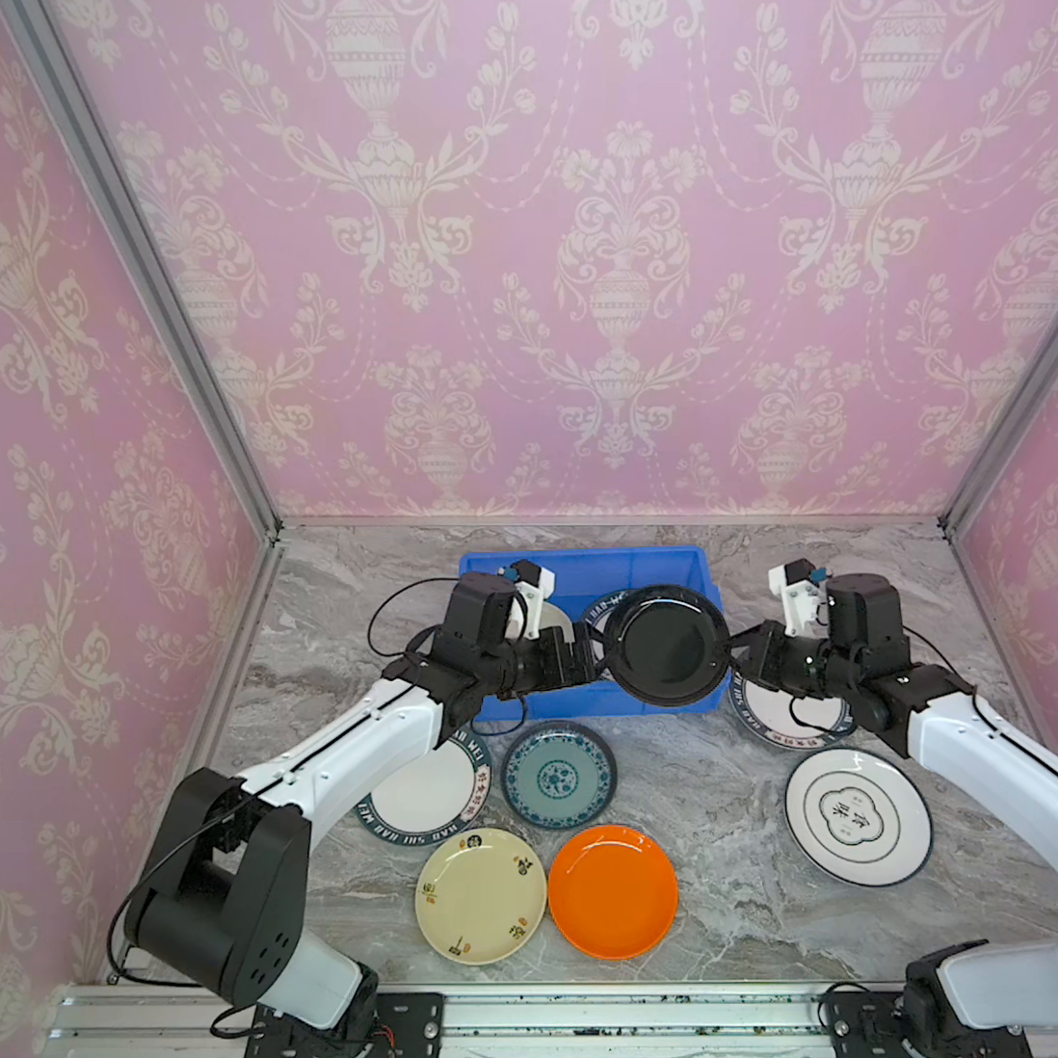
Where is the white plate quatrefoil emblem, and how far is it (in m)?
(860, 815), 0.899 m
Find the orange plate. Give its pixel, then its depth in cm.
(613, 890), 83.0 cm
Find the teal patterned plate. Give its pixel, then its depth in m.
(558, 776), 0.938 m
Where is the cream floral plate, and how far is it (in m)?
(481, 897), 0.841 m
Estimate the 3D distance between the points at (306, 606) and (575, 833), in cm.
56.0
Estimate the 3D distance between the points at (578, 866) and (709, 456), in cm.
66.9
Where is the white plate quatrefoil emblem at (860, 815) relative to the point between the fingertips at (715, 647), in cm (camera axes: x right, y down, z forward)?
19.2, 21.6, 4.6
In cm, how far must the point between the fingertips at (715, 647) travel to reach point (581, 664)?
18.5
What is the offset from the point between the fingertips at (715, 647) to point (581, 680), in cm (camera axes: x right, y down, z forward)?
-16.1, 2.9, -9.1
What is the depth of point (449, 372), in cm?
105.1
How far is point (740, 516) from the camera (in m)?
1.276
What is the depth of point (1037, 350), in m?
1.010
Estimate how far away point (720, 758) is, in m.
0.958
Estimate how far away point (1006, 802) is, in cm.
52.6
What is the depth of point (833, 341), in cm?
100.3
